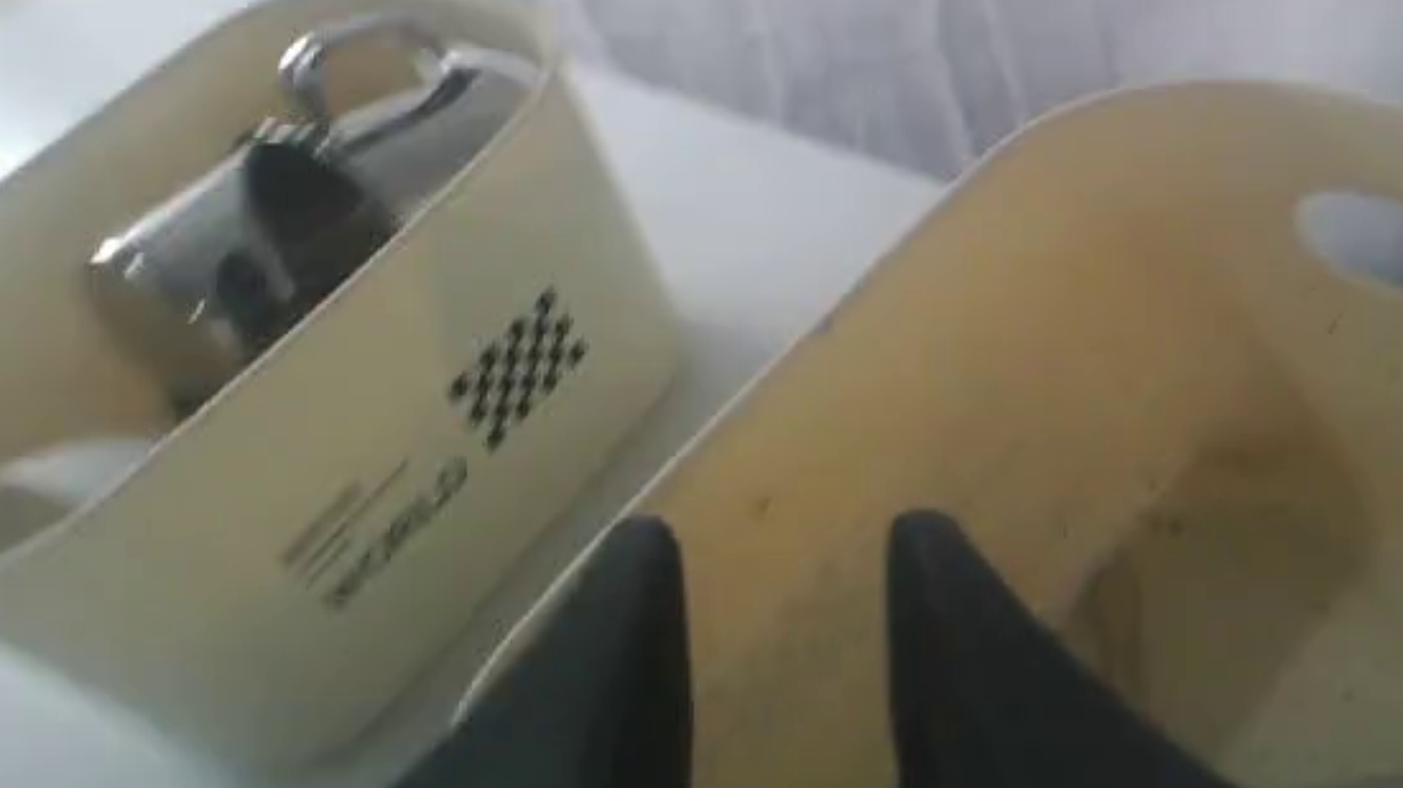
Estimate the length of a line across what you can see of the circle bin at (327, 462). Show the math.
Real size ≈ 20.5 cm
Opposite edges: (92, 116), (466, 626)
Apparent size = √((466 - 92)² + (626 - 116)²) = 632 px
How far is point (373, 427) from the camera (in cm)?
35.4
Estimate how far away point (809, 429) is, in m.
0.279
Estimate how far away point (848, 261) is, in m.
0.496
